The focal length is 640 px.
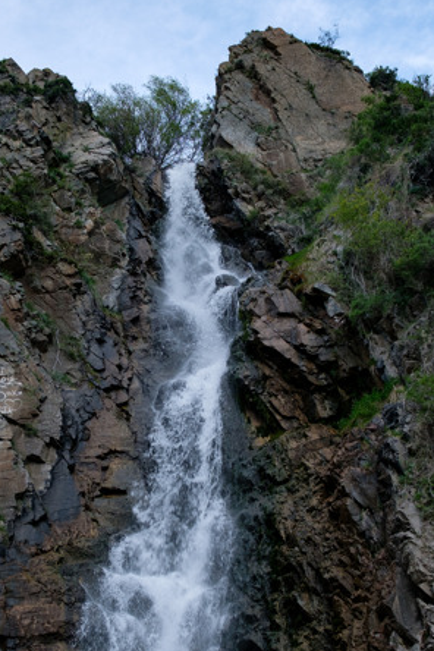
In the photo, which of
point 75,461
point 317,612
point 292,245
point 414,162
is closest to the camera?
point 317,612

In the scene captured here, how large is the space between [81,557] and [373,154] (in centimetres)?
1701

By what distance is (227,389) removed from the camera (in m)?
20.9

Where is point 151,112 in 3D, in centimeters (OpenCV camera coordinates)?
(-391, -1249, 3918)

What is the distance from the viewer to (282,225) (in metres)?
27.1

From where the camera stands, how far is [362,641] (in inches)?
510

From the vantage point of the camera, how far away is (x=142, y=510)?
17715mm

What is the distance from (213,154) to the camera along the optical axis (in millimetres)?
31853

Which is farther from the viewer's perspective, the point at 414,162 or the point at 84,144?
the point at 84,144

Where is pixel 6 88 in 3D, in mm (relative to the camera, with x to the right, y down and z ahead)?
(-8386, -9365, 26079)

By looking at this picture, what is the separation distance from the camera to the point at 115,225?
25.4 meters

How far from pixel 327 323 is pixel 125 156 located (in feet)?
72.8

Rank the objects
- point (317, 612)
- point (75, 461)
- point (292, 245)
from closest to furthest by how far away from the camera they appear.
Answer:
point (317, 612), point (75, 461), point (292, 245)

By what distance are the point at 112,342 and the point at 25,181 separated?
6.20 metres

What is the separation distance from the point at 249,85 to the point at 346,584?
27118mm

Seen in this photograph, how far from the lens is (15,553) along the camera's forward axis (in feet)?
47.9

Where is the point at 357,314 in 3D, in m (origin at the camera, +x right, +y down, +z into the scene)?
(3.77, -0.27, 17.89)

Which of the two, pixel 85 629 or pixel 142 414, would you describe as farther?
pixel 142 414

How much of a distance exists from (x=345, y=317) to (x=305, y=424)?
327 cm

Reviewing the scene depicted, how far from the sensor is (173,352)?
23629mm

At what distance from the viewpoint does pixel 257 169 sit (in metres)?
30.5

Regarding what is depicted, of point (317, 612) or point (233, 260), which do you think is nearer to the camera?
point (317, 612)

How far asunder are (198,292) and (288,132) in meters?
10.4
